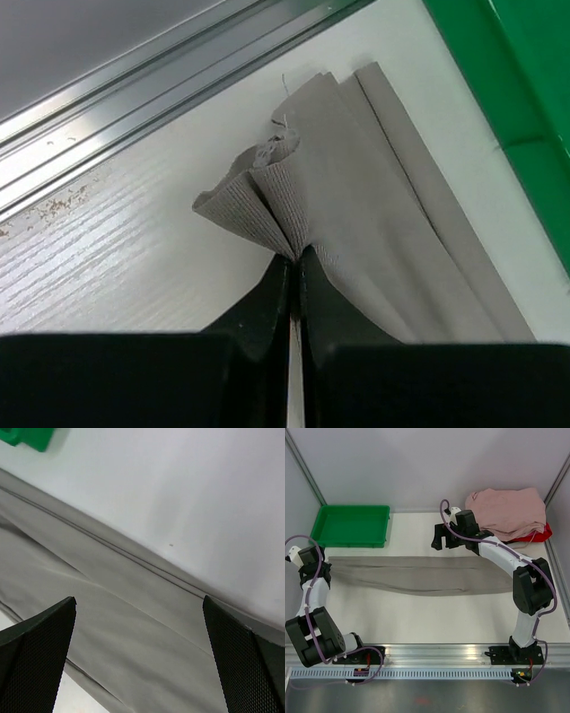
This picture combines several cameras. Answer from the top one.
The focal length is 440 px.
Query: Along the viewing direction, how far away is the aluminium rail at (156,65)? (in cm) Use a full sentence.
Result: The z-distance from the camera to the aluminium rail at (156,65) is 26.8 centimeters.
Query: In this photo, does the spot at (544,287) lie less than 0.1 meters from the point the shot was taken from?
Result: No.
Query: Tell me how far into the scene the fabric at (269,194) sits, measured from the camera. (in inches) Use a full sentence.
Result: Measured from the camera, the fabric at (269,194) is 5.4 inches away.
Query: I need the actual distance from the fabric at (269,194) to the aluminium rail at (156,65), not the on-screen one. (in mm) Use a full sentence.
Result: Measured point to point, the fabric at (269,194) and the aluminium rail at (156,65) are 172 millimeters apart.
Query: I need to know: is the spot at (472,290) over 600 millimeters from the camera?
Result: No.
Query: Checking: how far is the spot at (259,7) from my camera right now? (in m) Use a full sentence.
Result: In this image, the depth of the spot at (259,7) is roughly 0.276 meters.
